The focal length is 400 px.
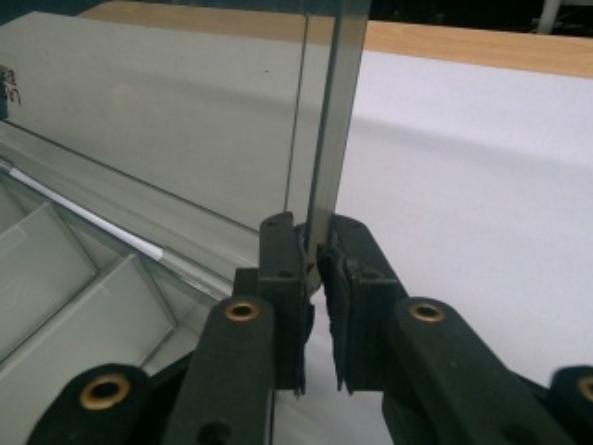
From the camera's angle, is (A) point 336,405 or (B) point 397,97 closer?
(A) point 336,405

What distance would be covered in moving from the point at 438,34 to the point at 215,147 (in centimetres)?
27.4

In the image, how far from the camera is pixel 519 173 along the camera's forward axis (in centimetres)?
18.1

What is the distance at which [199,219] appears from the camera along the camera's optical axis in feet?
0.504

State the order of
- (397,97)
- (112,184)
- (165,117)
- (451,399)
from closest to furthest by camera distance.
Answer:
(451,399), (165,117), (112,184), (397,97)

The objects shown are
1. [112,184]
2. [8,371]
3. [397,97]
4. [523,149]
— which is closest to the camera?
[8,371]

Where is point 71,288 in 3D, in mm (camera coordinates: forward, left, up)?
(155, 89, -26)

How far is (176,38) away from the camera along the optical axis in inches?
5.03

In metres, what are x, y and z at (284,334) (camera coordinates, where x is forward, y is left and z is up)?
(0.075, 0.002, -0.021)

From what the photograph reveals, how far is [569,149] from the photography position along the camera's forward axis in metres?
0.189

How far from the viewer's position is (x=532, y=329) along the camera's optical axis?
132 millimetres

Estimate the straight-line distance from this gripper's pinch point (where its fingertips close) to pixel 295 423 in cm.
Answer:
5.4

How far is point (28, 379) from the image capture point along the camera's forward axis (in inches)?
3.82

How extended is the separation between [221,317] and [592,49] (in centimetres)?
33.5

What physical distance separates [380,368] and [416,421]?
0.013 meters

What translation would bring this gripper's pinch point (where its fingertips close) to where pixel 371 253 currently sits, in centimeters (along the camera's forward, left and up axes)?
(-2.7, -1.3, 0.0)

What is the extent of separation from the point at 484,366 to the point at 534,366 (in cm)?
8.3

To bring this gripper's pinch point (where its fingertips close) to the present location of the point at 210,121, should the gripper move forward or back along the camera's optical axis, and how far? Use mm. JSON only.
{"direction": "forward", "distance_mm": 20}

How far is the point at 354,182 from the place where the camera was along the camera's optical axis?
0.624 ft

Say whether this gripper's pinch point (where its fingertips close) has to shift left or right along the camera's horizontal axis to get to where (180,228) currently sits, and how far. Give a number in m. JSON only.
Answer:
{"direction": "left", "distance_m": 0.049}

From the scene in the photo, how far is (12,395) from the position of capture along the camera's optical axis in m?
0.094

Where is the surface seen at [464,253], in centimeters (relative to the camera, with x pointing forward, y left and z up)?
(15.6, -6.3, -1.2)

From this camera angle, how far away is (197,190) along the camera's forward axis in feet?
0.500

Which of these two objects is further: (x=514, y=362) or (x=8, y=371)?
(x=514, y=362)

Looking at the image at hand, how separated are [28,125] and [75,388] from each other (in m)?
0.179

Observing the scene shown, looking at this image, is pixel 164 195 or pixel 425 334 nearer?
pixel 425 334

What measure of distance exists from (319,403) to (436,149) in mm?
133
